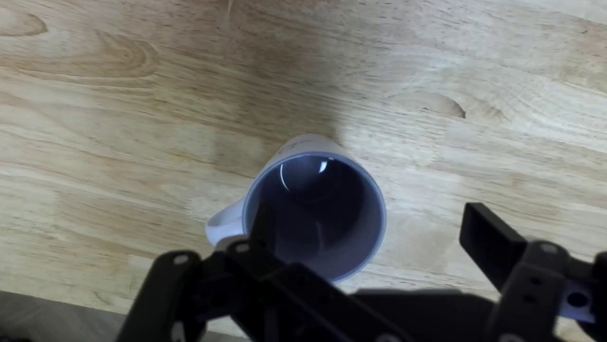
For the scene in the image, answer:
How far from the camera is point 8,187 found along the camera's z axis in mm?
334

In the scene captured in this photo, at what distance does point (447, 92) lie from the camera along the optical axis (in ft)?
1.018

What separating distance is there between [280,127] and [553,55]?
0.806 ft

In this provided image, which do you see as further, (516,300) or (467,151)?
(467,151)

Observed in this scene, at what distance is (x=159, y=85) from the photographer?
0.309 metres

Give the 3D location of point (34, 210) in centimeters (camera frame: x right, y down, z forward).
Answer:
(-26.5, 3.7, 34.0)

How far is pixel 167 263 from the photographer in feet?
0.345

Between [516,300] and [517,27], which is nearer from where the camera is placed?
[516,300]

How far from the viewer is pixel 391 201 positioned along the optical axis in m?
0.336

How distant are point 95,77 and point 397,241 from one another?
12.53 inches

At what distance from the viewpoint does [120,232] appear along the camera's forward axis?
0.346 m

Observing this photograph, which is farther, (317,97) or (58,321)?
(58,321)

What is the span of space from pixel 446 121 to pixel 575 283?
0.225m

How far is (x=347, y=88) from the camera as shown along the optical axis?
309 millimetres

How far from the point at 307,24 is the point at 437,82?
0.409 feet

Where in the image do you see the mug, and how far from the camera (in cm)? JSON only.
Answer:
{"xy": [317, 199], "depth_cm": 32.5}

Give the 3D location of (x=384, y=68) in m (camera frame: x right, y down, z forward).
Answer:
(0.069, -0.092, 0.305)

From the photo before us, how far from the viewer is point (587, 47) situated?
0.301 meters
